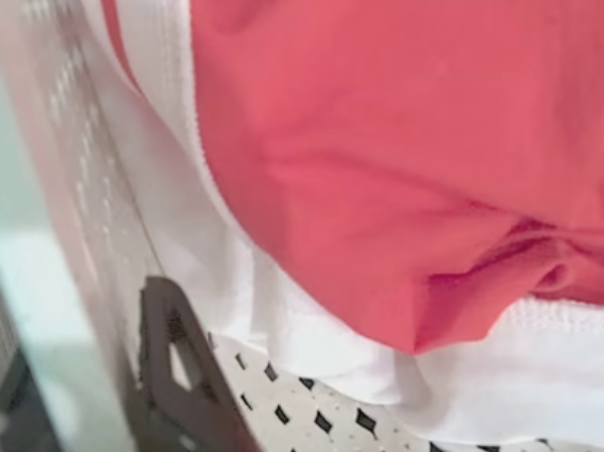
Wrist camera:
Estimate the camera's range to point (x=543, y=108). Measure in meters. 0.142 m
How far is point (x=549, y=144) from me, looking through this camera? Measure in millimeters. 146 mm
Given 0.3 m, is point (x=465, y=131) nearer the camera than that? Yes
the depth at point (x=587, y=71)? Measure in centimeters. 14.1 cm
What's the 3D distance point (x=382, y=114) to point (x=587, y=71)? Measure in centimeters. 3.9 cm
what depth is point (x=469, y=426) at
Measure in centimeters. 18.2 cm
